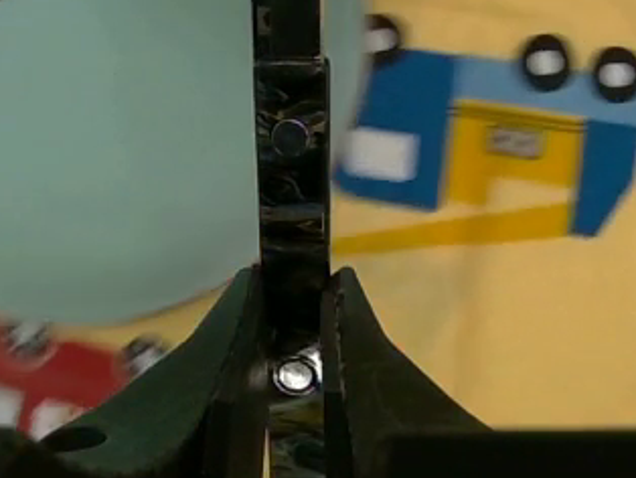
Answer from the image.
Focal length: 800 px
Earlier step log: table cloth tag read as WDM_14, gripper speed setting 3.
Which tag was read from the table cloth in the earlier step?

The tag read from the table cloth was WDM_14.

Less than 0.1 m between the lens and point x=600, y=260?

nope

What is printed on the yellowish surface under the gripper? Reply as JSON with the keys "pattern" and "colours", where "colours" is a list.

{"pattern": "cartoon vehicles", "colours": ["blue", "yellow", "red"]}

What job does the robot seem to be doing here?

It may be working with the pale round item on the table, but the exact task isn't clear from this photo.

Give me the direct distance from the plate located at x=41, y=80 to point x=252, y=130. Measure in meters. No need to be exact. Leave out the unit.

0.08

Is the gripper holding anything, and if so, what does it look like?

Nothing clearly visible

